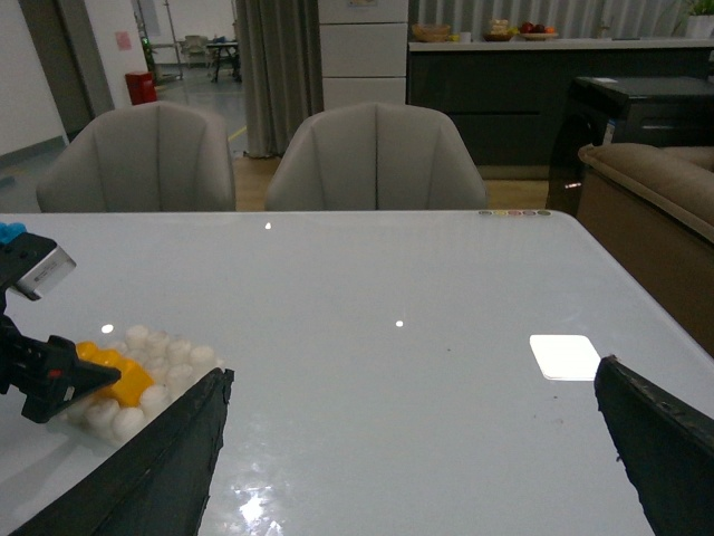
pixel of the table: (446, 292)
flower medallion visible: False
